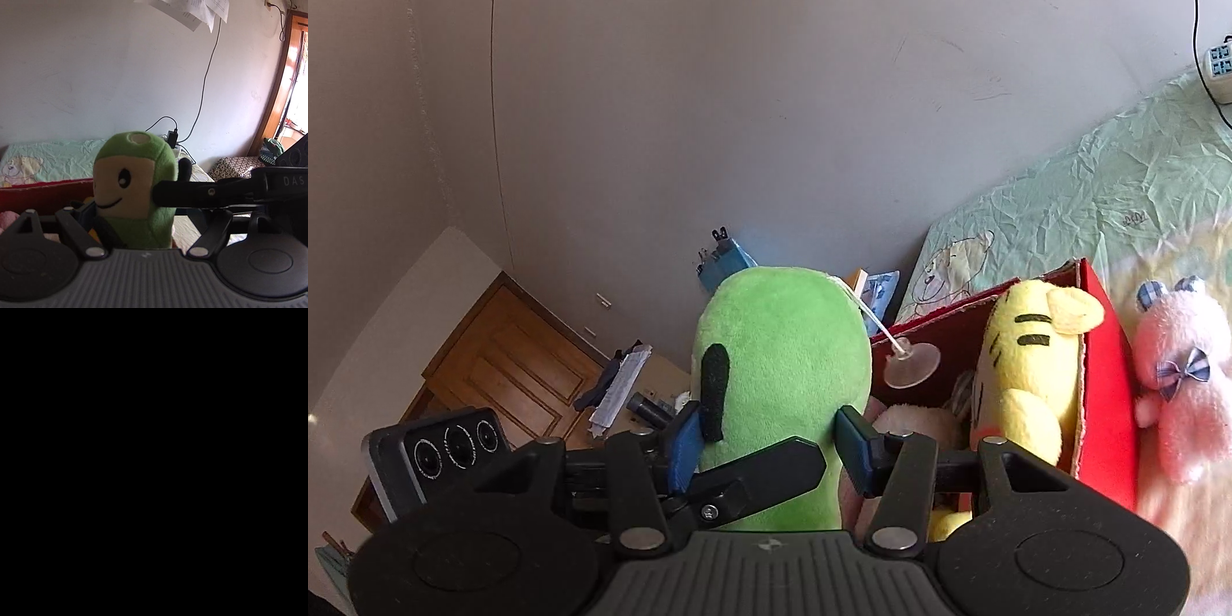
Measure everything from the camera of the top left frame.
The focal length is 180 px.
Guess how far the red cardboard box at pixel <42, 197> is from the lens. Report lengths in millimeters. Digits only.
268
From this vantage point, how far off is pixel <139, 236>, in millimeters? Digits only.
102
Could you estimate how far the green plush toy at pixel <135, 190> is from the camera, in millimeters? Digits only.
106
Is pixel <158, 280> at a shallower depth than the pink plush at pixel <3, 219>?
yep
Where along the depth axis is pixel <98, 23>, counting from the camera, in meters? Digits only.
0.485
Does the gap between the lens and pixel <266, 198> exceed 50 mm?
yep
